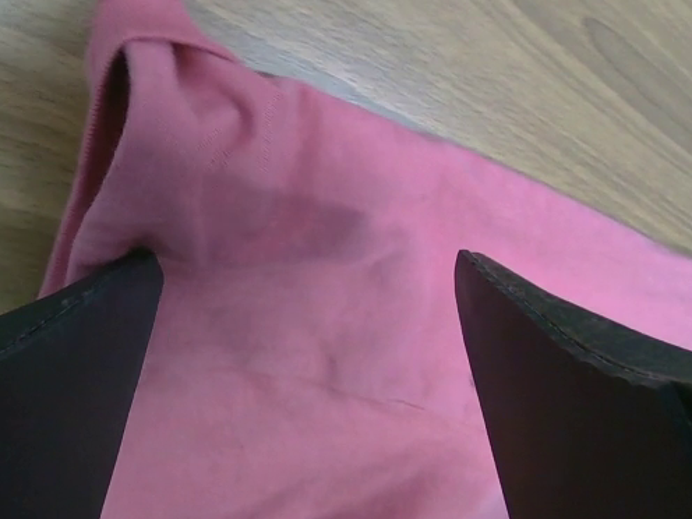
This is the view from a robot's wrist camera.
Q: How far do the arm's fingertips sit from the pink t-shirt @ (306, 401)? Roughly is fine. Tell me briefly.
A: Around 69 mm, I'd say.
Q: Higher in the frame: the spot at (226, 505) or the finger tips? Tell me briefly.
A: The finger tips are higher in the frame.
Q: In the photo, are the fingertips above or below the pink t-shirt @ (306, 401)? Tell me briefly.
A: In the photo, the fingertips are above the pink t-shirt @ (306, 401).
